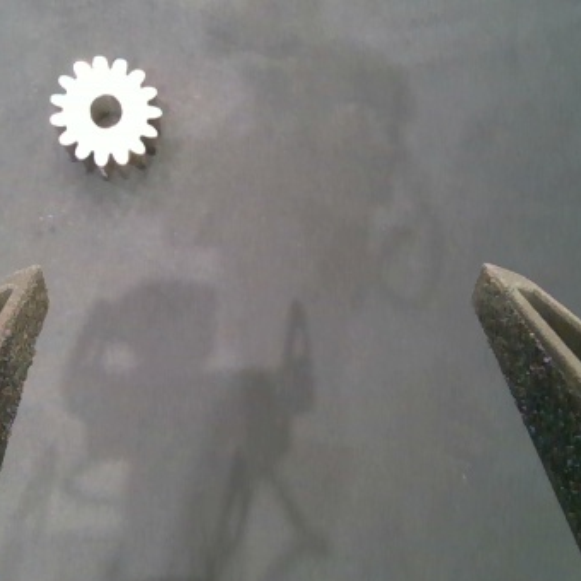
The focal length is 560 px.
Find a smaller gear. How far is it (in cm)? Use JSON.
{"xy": [108, 117], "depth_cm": 27.4}
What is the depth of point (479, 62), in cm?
29.5
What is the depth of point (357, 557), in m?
0.304
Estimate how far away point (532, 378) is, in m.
0.102
